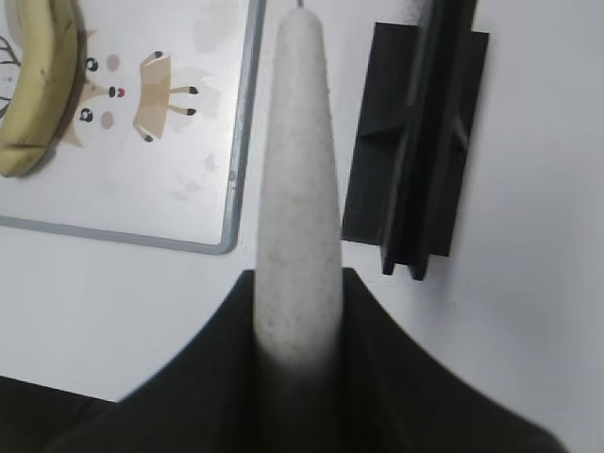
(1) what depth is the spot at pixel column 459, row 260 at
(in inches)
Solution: 13.1
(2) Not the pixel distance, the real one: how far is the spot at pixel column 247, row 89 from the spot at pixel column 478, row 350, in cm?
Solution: 25.3
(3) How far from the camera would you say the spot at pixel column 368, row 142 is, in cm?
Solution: 33.3
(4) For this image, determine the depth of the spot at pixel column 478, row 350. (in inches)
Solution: 13.2
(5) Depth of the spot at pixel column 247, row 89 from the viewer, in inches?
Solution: 13.5
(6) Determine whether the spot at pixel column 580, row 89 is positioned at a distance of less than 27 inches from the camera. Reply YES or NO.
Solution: YES.
